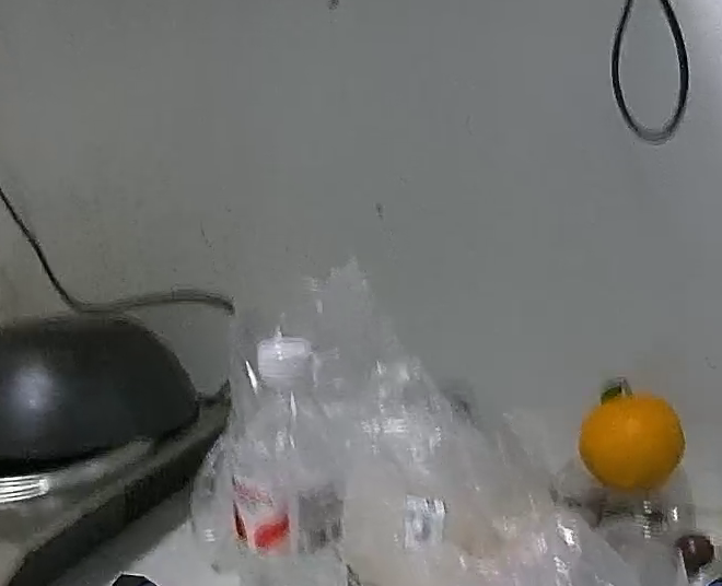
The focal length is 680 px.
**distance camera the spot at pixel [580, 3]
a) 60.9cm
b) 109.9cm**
a

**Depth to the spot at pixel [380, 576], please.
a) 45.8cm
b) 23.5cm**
a

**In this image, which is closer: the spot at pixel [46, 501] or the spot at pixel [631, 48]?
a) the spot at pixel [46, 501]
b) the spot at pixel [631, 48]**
a

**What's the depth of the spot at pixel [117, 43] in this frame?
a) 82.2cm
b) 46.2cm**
a

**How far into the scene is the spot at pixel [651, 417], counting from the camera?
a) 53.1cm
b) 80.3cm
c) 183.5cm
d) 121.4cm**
a

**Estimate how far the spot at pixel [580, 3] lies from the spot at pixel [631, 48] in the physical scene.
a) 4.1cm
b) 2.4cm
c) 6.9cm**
c

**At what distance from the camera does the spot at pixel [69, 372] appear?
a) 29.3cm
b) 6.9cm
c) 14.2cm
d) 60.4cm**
d

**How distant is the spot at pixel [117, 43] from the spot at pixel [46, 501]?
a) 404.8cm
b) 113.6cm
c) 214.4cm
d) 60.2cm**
d

